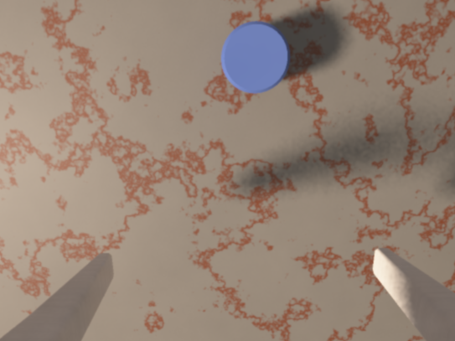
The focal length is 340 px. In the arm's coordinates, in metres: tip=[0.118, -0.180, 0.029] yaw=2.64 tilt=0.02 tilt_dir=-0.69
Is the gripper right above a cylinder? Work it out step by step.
Cylinder: pixel (255, 57)
Spot straight below the gripper: (238, 211)
Offset right in the picture ≈ 0.005 m
Offset up in the picture ≈ 0.076 m
Picture right, in the arm's axes = (cos(yaw), sin(yaw)) = (cos(2.64), sin(2.64)) = (-0.877, 0.481)
Picture up, in the arm's axes = (-sin(yaw), cos(yaw)) = (-0.481, -0.877)
Move = offset right * picture right + offset up * picture up = 0.005 * (-0.877, 0.481) + 0.076 * (-0.481, -0.877) = (-0.041, -0.064) m
Goal = tip + move = (0.118, -0.180) + (-0.041, -0.064) = (0.077, -0.244) m
Length of the move = sqrt((-0.041)^2 + (-0.064)^2) = 0.076 m
Lined up (within 0.02 m)? 0.076 >= 0.02, so no
